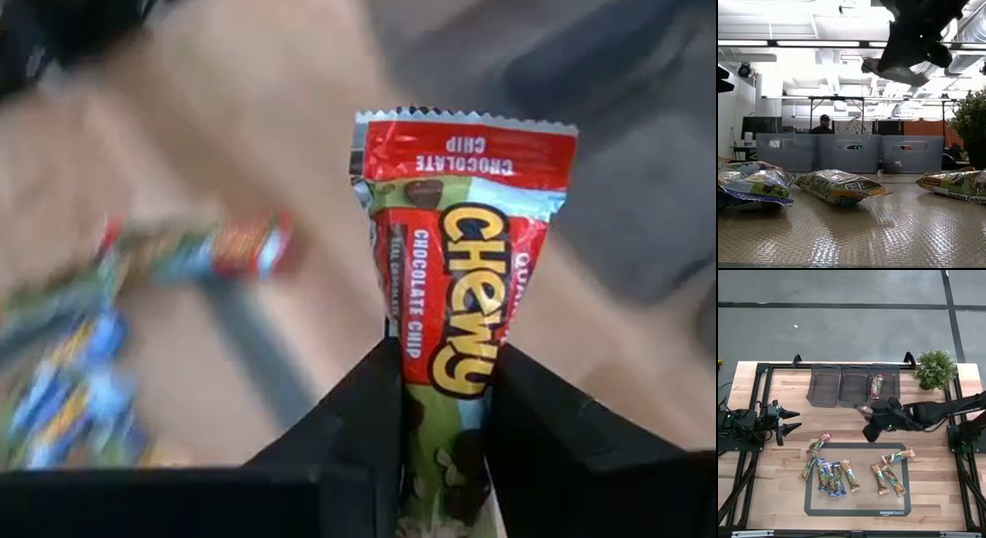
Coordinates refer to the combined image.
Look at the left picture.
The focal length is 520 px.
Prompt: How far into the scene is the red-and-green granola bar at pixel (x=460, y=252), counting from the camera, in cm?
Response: The depth is 9 centimetres.

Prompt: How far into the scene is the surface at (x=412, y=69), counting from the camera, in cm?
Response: The depth is 39 centimetres.

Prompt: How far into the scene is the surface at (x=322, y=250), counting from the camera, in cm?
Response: The depth is 34 centimetres.

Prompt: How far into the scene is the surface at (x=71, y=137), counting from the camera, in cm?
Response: The depth is 43 centimetres.

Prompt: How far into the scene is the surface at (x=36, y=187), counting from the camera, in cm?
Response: The depth is 42 centimetres.

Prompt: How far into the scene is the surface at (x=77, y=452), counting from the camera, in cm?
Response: The depth is 30 centimetres.

